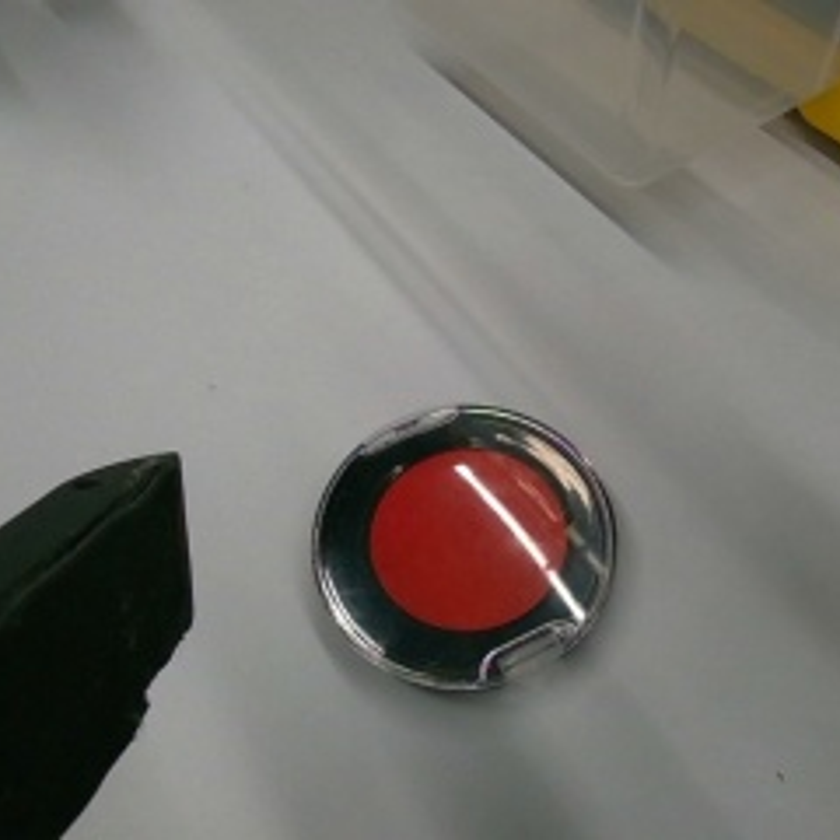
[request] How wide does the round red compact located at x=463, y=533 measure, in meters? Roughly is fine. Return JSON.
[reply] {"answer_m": 0.06}
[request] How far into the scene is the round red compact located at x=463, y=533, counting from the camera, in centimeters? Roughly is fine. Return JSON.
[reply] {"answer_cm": 16}
